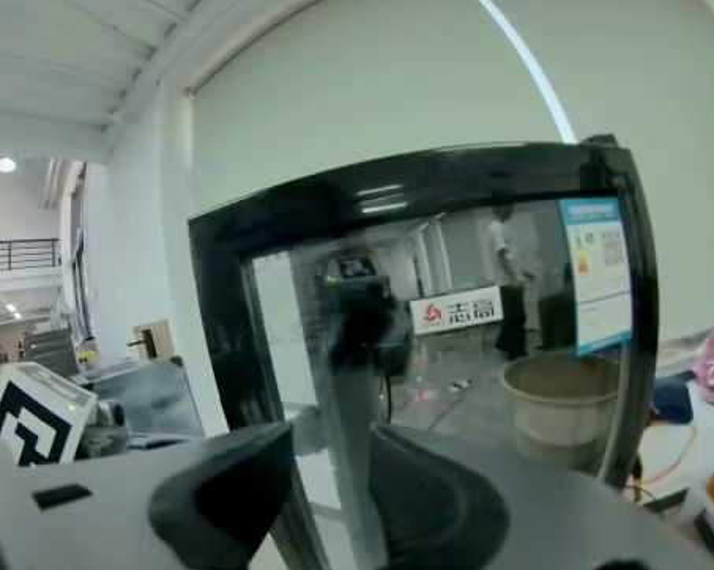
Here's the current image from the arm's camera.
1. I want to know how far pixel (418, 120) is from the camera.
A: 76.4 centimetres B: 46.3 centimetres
A: 76.4 centimetres
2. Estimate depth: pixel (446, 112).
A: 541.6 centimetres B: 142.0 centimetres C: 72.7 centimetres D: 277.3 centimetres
C: 72.7 centimetres
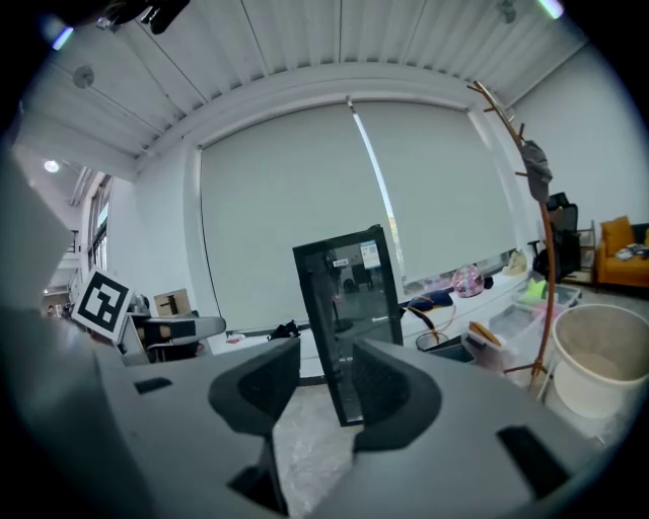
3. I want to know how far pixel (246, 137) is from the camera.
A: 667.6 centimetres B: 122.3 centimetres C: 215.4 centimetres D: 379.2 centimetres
B: 122.3 centimetres
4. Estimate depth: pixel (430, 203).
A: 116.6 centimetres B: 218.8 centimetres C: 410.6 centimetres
A: 116.6 centimetres
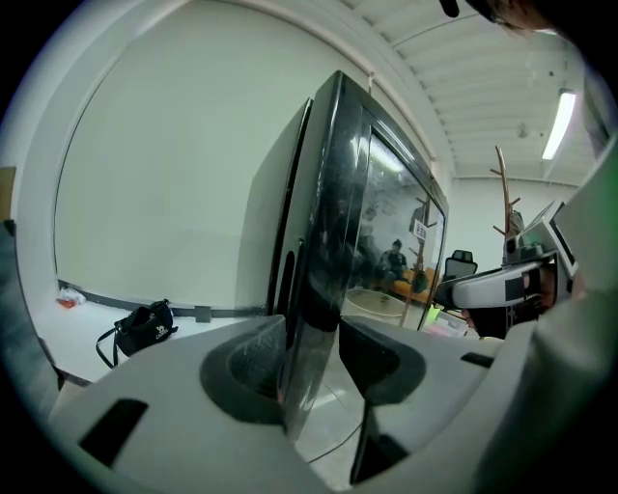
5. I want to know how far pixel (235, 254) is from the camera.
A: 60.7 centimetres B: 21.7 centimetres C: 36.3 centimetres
A: 60.7 centimetres
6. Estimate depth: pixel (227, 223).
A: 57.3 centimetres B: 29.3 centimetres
A: 57.3 centimetres
